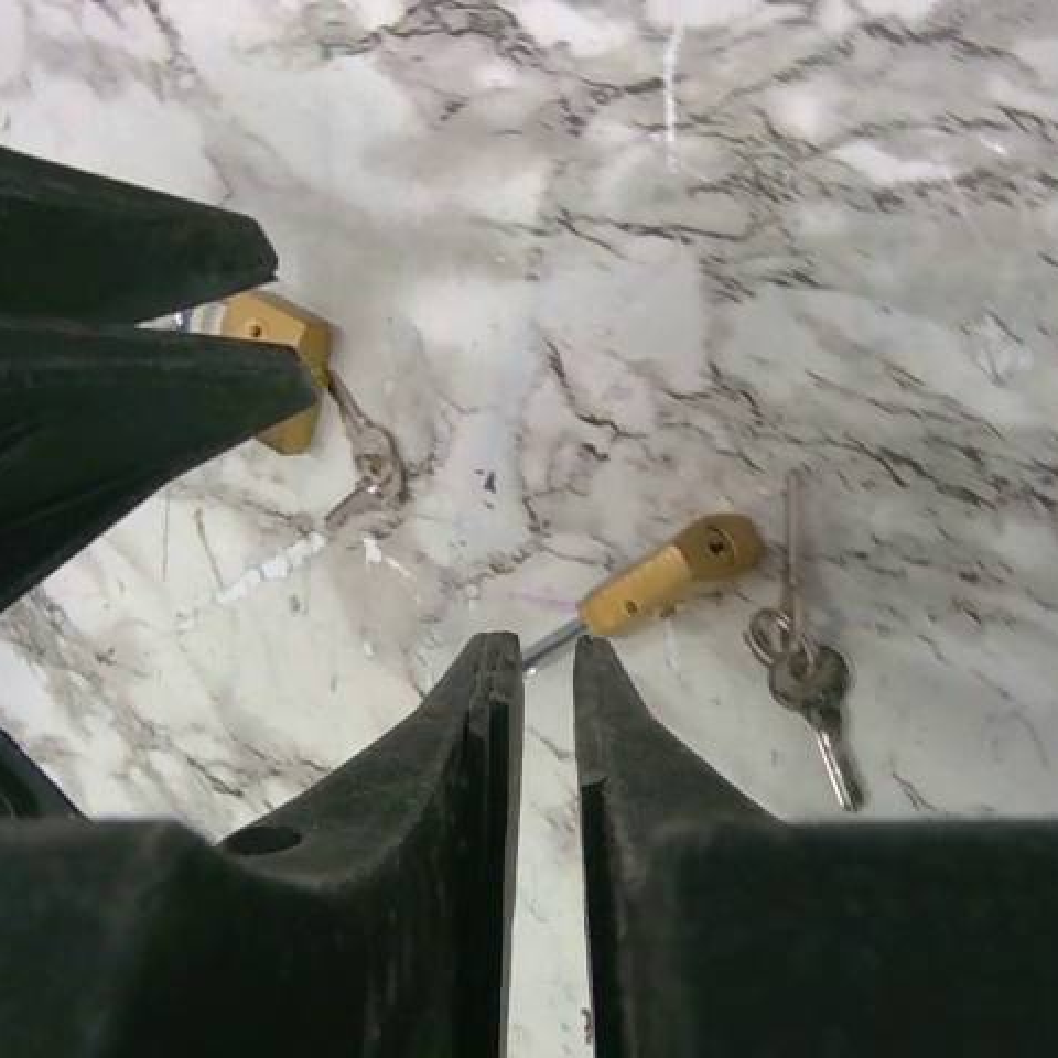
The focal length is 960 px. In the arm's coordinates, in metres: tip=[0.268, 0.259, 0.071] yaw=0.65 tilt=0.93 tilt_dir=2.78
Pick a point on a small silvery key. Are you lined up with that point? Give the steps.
Small silvery key: at (805, 662)
Spot straight below the gripper: (676, 612)
Error right in the image ≈ 0.018 m
Error up in the image ≈ -0.011 m
Image right, in the arm's axes = (cos(yaw), sin(yaw)) = (cos(0.65), sin(0.65)) = (0.796, 0.605)
Image up, in the arm's axes = (-sin(yaw), cos(yaw)) = (-0.605, 0.796)
Move = error right * image right + error up * image up = 0.018 * (0.796, 0.605) + (-0.011) * (-0.605, 0.796) = (0.021, 0.002) m
New position = tip + move = (0.268, 0.259) + (0.021, 0.002) = (0.289, 0.261) m
Length of the move = sqrt(0.021^2 + 0.002^2) = 0.021 m
Lined up (within 0.02 m)? 0.021 >= 0.02, so no
